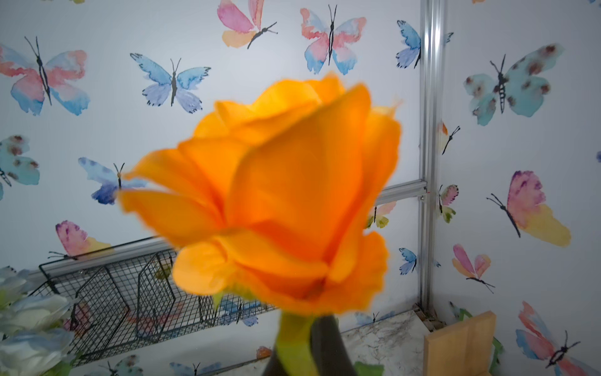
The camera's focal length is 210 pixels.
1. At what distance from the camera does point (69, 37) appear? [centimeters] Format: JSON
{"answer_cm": 36.7}
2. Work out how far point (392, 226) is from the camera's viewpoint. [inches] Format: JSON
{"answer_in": 24.5}
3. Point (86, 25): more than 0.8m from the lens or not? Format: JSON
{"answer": false}
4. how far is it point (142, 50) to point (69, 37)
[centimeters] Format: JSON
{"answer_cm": 11.1}
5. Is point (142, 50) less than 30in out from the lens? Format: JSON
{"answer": true}
